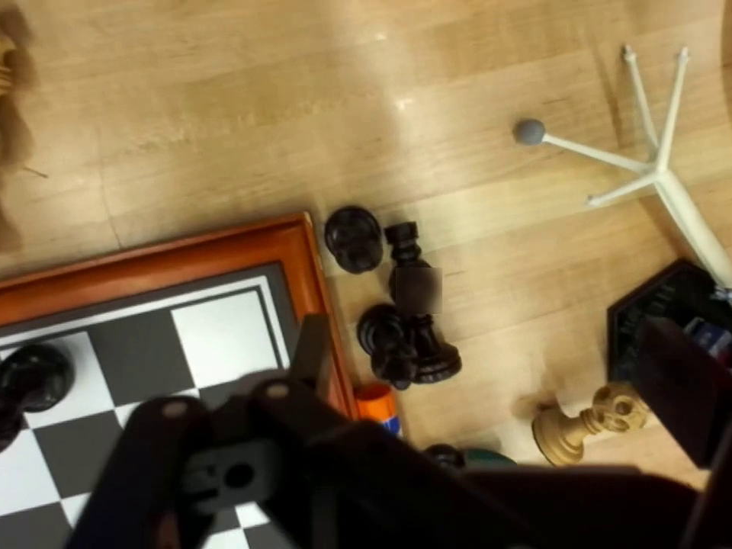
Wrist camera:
Question: Is the point at (211, 64) less than 7 inches from the camera?
Answer: No.

Question: How far would I have to move to get from the point at (278, 522) to the point at (639, 302) in a straight line? Answer in inches.
Answer: 9.7 inches.

Question: What's the distance to the point at (684, 29) from the camera position? Answer in inches.
Answer: 10.7 inches.

Question: Would the point at (278, 522) be more than 9 inches from the camera in this shot?
Answer: No.

Question: Estimate, in the real 3D scene, the distance from the point at (684, 29) to the point at (554, 316). Answer in inches.
Answer: 6.1 inches.

Question: need distance the point at (211, 64) to the point at (194, 318)
Answer in inches.
Answer: 4.6 inches.

Question: What's the distance to the point at (194, 318) from the camera position? Answer in inches.
Answer: 10.6 inches.

Question: What is the distance between the camera and the point at (384, 82)? Answer in inches.
Answer: 10.5 inches.

